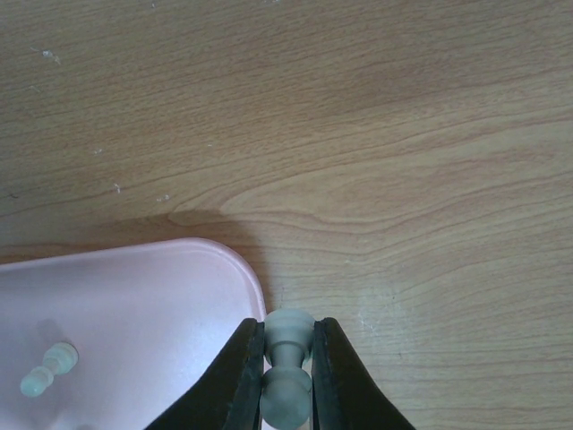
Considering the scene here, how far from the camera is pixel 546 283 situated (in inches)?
6.95

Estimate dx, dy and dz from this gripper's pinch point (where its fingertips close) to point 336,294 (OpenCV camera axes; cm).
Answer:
(2.5, 0.8, 8.7)

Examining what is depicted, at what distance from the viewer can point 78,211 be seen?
176 millimetres

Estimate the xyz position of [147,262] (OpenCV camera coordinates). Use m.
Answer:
(-0.071, 0.024, 0.178)

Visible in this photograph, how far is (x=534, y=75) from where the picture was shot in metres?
0.155

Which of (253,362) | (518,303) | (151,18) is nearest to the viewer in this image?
(253,362)

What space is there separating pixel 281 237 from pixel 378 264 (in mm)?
51

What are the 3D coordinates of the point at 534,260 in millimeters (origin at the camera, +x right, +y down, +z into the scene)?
(124, 23, 174)

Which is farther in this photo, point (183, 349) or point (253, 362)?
point (183, 349)

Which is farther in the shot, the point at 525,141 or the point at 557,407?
the point at 557,407

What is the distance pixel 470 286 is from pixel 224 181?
13.5 cm

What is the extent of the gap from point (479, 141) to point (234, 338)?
145mm

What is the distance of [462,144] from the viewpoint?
16.2 centimetres

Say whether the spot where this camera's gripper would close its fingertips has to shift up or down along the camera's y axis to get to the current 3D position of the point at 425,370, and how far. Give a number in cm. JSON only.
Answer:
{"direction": "down", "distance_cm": 5.2}

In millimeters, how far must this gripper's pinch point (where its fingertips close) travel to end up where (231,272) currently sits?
87

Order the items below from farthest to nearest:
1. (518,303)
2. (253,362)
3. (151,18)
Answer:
(518,303) > (151,18) > (253,362)

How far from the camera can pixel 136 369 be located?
0.634 feet

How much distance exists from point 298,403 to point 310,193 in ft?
0.352

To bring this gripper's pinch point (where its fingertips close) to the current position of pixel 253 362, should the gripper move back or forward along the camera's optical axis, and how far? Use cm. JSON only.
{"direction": "back", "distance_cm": 2.6}

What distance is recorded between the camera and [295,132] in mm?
164

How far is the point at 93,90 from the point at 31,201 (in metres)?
0.066

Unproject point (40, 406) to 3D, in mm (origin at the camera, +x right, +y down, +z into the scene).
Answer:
(-142, 111, 201)

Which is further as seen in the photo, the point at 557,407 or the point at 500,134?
the point at 557,407

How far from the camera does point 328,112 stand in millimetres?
161

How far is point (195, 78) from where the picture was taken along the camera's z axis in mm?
160

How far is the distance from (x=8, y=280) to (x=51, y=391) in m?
0.069

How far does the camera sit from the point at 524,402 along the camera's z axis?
7.60 inches
